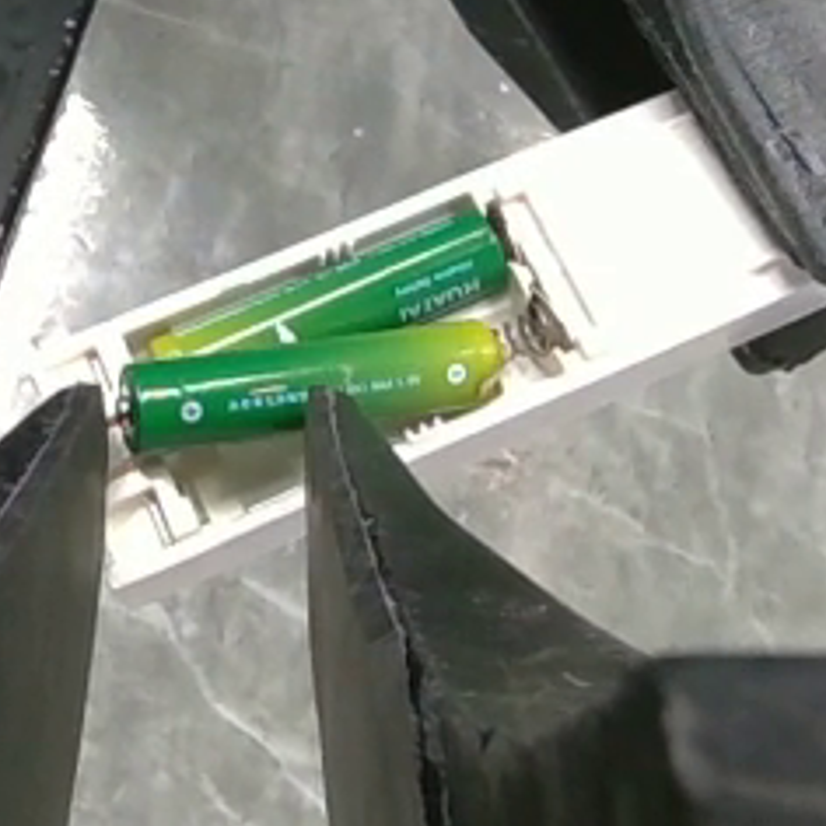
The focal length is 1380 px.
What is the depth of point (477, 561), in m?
0.097
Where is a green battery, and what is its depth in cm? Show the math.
Location: (428, 369)
Edge pixels: (119, 410), (508, 361)
Apparent size = √((508 - 119)² + (410 - 361)²) = 392 px
Actual size ≈ 4.4 cm
Depth = focal length × actual size / apparent size = 1380 × 4.4 / 392 = 15.5 cm
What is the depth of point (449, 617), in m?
0.086
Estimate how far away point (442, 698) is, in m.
0.070
